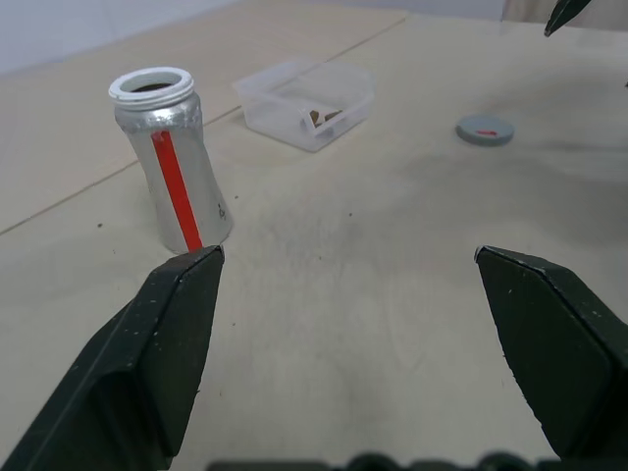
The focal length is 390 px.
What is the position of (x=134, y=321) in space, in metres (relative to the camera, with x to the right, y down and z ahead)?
(-0.030, 0.014, 0.064)

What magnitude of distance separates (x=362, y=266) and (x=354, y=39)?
1.557ft

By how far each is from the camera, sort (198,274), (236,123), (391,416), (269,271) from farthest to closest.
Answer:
(236,123)
(269,271)
(391,416)
(198,274)

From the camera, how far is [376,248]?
0.870ft

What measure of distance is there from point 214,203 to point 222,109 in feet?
0.70

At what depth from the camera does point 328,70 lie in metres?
0.44

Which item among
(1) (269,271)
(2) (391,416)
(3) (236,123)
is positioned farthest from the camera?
(3) (236,123)

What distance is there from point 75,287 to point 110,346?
22.4 centimetres

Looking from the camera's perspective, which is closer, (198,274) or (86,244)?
(198,274)

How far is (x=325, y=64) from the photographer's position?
0.45m

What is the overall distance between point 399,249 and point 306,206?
0.08m

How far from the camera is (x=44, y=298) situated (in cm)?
24.1

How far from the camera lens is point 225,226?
0.27 metres

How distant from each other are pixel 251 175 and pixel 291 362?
18.3 centimetres

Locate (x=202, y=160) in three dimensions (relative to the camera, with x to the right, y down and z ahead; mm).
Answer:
(-69, -48, 239)

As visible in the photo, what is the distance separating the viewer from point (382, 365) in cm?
20.4

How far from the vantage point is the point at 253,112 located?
386 millimetres

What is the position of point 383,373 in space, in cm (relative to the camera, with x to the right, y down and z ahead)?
(3.6, 7.1, 20.1)

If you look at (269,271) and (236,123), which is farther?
(236,123)

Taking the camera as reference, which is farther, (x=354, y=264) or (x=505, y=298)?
(x=354, y=264)

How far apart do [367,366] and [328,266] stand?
0.242 feet

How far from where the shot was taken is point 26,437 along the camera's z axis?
0.174ft

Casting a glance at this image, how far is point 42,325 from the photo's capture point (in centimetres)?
22.7
